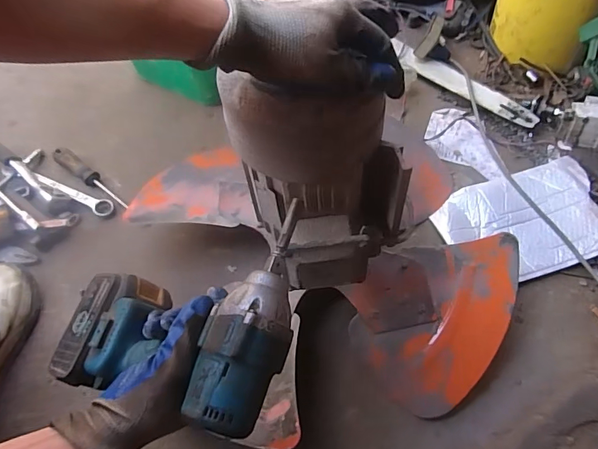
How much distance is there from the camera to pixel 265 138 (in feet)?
1.275

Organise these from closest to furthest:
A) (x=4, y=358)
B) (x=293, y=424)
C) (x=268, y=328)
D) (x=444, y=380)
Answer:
(x=268, y=328) < (x=293, y=424) < (x=444, y=380) < (x=4, y=358)

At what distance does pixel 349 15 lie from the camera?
12.53 inches

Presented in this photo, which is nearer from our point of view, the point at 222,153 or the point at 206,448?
the point at 206,448

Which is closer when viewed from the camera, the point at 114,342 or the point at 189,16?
the point at 189,16

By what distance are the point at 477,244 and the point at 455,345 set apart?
0.147m

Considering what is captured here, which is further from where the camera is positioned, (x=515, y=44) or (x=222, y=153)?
(x=515, y=44)

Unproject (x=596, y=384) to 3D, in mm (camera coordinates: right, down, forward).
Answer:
(368, 198, 501)

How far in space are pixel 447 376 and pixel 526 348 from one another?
0.451 ft

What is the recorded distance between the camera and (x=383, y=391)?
568 millimetres

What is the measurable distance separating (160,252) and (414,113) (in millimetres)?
563

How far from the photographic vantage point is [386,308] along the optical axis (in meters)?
0.598

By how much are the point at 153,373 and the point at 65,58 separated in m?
0.230

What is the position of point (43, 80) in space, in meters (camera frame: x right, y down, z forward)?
(-0.613, -0.348, 1.087)

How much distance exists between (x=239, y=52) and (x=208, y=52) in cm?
2.1

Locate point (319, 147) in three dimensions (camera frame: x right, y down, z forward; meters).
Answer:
(0.019, -0.068, 0.380)

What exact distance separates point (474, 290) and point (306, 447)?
30.3cm

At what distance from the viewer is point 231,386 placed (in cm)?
31.3

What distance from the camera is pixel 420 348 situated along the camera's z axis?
0.572 m

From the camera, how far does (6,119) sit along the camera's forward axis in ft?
3.165

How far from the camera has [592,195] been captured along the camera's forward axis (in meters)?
0.704

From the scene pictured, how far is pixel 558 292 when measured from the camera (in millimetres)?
628

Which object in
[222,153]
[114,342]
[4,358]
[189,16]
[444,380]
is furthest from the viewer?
[222,153]
